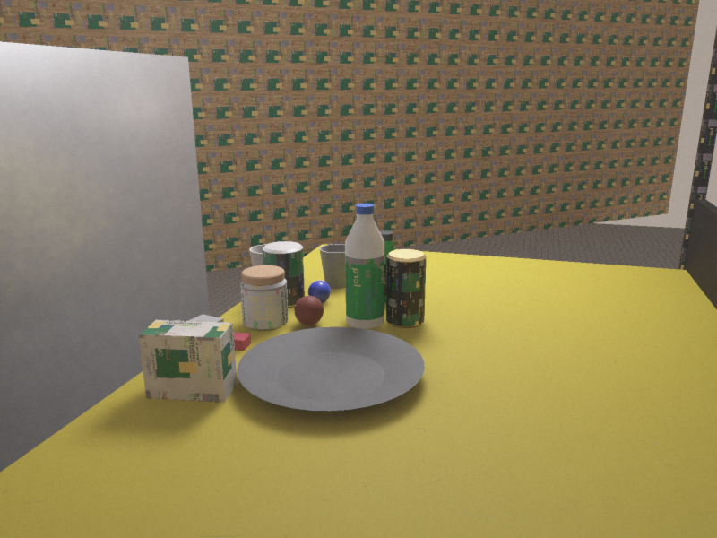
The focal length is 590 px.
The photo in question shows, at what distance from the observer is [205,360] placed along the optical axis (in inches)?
29.62

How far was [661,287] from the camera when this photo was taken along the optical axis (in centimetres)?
119.6

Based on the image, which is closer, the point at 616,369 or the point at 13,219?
the point at 616,369

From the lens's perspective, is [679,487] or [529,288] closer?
[679,487]

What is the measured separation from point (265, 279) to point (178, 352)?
0.793ft

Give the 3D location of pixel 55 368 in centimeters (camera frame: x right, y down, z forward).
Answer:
(-59.5, 19.6, 116.7)

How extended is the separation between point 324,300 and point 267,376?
30.9 centimetres

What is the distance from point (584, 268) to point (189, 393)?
92.4cm

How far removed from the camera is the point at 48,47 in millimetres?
1091

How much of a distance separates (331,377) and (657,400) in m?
0.43

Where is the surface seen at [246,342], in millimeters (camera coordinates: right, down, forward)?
(-174, 115, 923)

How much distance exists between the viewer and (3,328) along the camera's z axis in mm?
1044

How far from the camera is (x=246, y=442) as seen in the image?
2.235 ft

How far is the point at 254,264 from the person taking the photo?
1.15 metres

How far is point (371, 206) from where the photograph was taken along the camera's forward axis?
3.161 feet

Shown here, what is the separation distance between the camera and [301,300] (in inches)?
39.34
